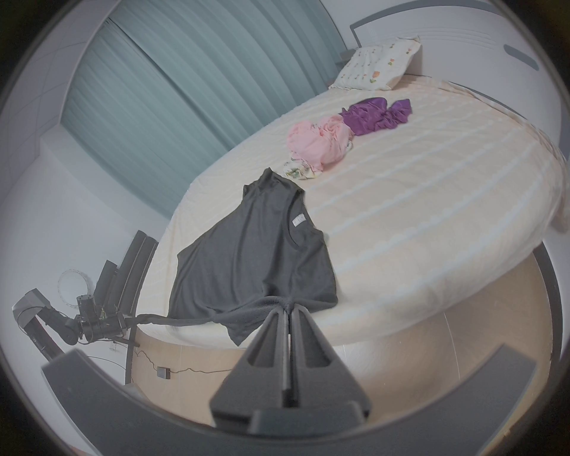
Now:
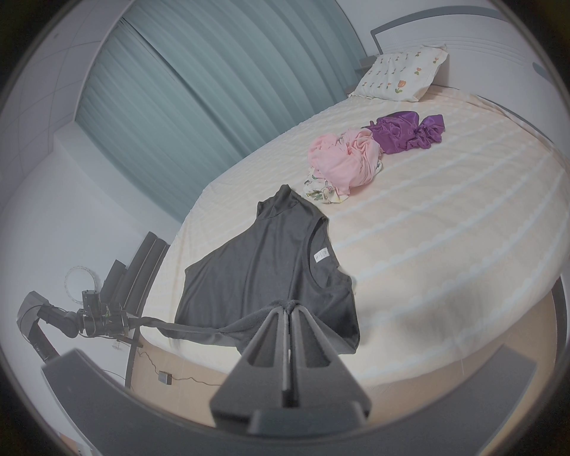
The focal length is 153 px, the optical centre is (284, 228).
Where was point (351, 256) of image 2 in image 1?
[324, 217]
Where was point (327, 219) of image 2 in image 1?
[303, 191]
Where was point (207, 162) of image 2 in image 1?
[193, 157]
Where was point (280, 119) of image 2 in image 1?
[264, 113]
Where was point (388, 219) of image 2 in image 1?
[355, 186]
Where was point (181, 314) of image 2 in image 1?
[175, 294]
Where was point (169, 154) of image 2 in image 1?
[155, 151]
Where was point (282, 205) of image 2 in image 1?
[265, 185]
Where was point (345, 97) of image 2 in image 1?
[325, 89]
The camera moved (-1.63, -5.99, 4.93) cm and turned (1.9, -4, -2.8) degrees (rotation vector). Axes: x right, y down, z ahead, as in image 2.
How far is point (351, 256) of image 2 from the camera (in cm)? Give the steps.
Match in image 1: (324, 217)
Lens distortion: small
With the camera's turn undone = (324, 217) rotated by (-1.9, 4, 2.8) degrees = (336, 224)
Shift in y = 224 - 256 = -32 px
Pixels from centre = 224 - 228 = -4 px
Depth = (focal length × move down - pixels from centre × move ahead) / shift = (153 × (-5.99) - (-4) × 4.93) / (-32) = (-916.47 - (-19.72)) / (-32) = -896.75 / (-32) = 28.0 cm
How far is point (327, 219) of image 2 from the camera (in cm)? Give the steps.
Match in image 1: (303, 191)
Lens distortion: small
With the camera's turn undone = (303, 191) rotated by (-1.9, 4, 2.8) degrees = (315, 197)
Shift in y = 197 - 219 = -22 px
Pixels from centre = 197 - 228 = -31 px
Depth = (focal length × move down - pixels from centre × move ahead) / shift = (153 × (-5.99) - (-31) × 4.93) / (-22) = (-916.47 - (-152.83)) / (-22) = -763.64 / (-22) = 34.7 cm
